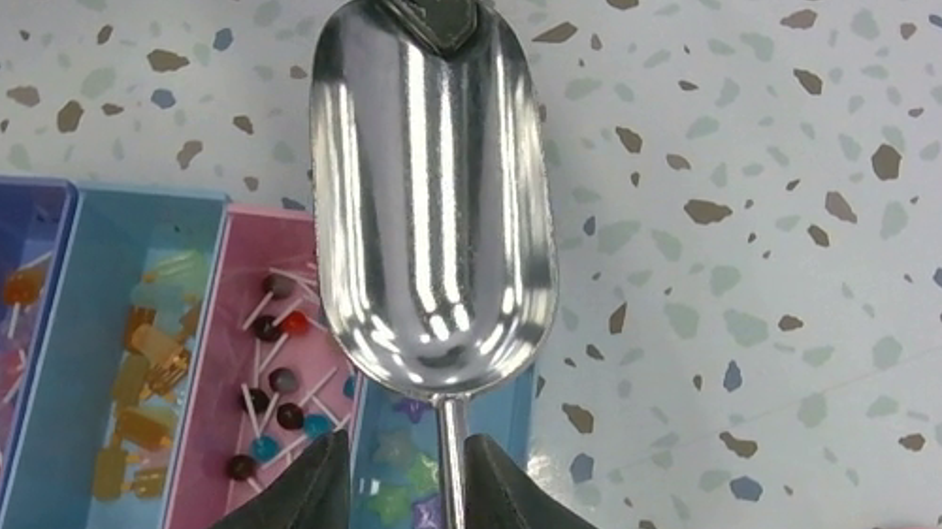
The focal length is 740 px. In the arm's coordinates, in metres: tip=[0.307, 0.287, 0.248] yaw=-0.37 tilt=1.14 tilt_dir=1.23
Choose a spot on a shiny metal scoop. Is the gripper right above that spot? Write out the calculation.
Shiny metal scoop: at (436, 238)
Spot straight below the gripper: (433, 516)
Error right in the picture ≈ 0.007 m
Error up in the picture ≈ 0.043 m
Picture right, in the arm's axes = (cos(yaw), sin(yaw)) = (cos(-0.37), sin(-0.37)) = (0.932, -0.362)
Picture up, in the arm's axes = (-sin(yaw), cos(yaw)) = (0.362, 0.932)
Move = error right × picture right + error up × picture up = 0.007 × (0.932, -0.362) + 0.043 × (0.362, 0.932) = (0.022, 0.038) m
Target = tip + move = (0.307, 0.287) + (0.022, 0.038) = (0.329, 0.325) m
Length of the move = √(0.022² + 0.038²) = 0.044 m
Lined up (within 0.02 m)? 0.044 ≥ 0.02, so no
